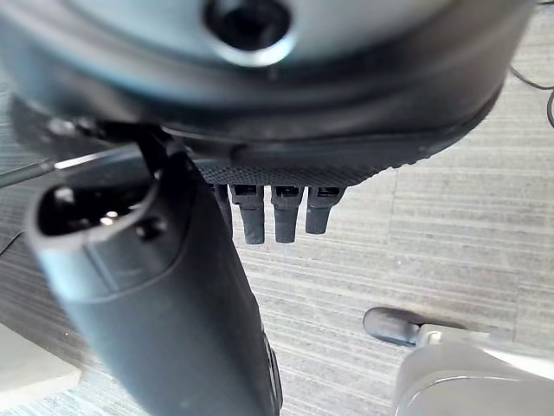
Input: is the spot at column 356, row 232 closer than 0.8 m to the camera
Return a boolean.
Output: True
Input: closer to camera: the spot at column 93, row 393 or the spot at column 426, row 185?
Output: The spot at column 426, row 185 is in front.
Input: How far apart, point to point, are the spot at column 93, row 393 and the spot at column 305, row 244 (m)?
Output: That's roughly 0.810 m.
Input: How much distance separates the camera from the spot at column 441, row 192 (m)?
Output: I'd estimate 0.559 m.
